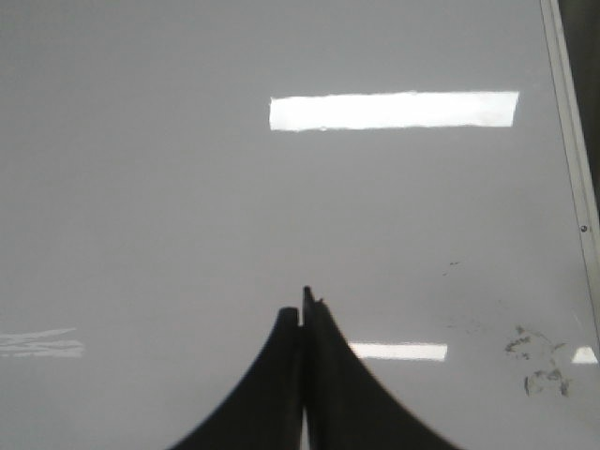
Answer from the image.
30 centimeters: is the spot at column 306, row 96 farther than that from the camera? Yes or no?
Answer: Yes.
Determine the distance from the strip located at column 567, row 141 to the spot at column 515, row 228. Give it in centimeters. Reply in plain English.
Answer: Measured in 3D, the distance from the strip located at column 567, row 141 to the spot at column 515, row 228 is 10.5 centimeters.
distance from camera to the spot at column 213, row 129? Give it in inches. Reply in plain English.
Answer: Measured from the camera, the spot at column 213, row 129 is 19.2 inches away.
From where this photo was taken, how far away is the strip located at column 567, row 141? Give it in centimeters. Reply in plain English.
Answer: Along the camera's viewing axis, the strip located at column 567, row 141 is 45.7 centimeters out.
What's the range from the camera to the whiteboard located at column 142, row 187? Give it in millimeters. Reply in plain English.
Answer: The distance from the camera to the whiteboard located at column 142, row 187 is 476 millimeters.
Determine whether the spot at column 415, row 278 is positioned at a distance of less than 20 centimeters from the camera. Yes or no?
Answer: No.
